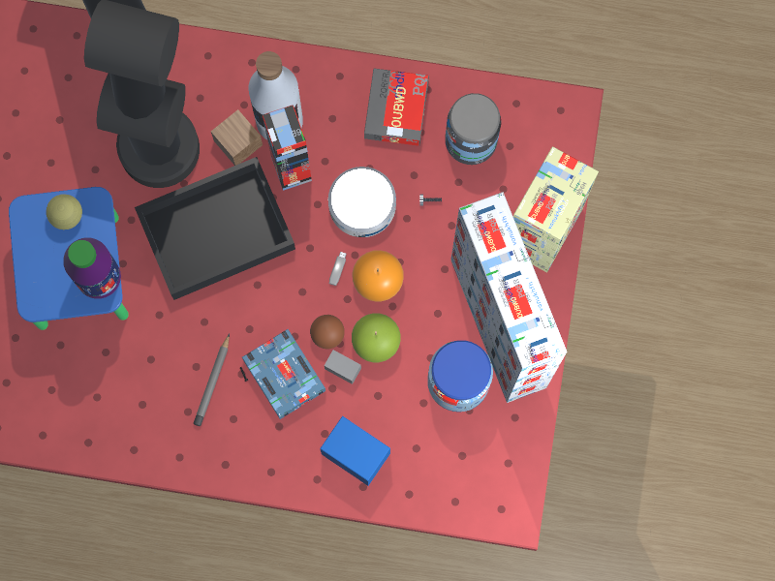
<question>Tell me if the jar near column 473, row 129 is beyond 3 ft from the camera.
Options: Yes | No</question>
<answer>Yes</answer>
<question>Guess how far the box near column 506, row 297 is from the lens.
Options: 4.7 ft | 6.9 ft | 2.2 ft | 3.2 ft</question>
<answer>6.9 ft</answer>
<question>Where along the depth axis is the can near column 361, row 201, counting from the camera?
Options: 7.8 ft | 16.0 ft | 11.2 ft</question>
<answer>7.8 ft</answer>
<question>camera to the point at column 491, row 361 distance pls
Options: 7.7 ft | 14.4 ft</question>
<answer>7.7 ft</answer>
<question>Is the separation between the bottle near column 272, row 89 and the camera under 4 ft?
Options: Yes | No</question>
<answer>No</answer>
